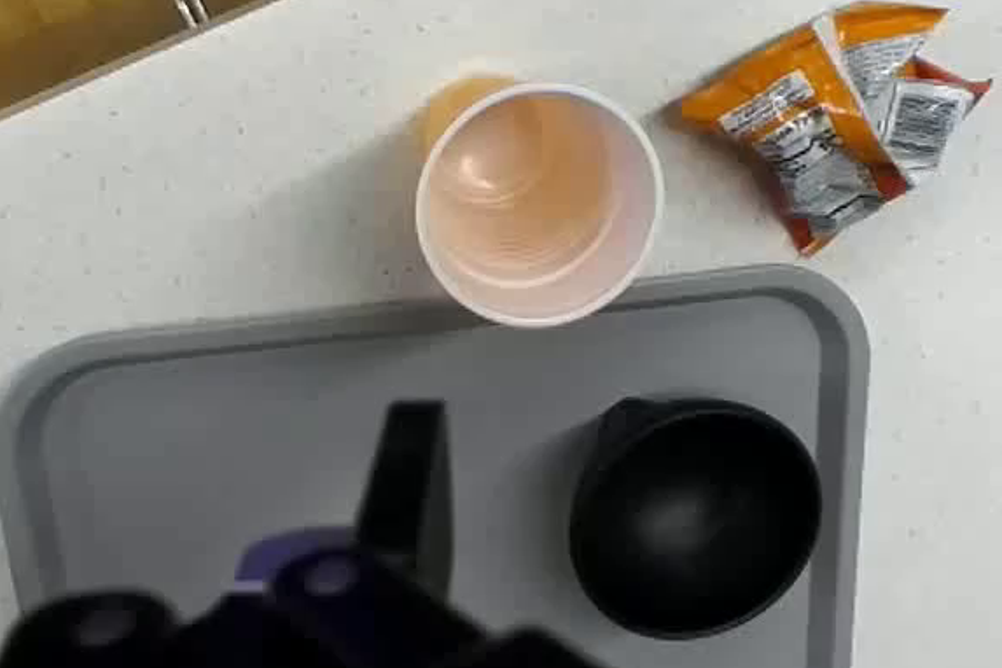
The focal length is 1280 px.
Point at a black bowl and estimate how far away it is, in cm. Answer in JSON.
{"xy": [696, 518], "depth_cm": 63.8}
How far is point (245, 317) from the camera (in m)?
0.576
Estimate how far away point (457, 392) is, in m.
0.609
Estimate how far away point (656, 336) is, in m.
0.623
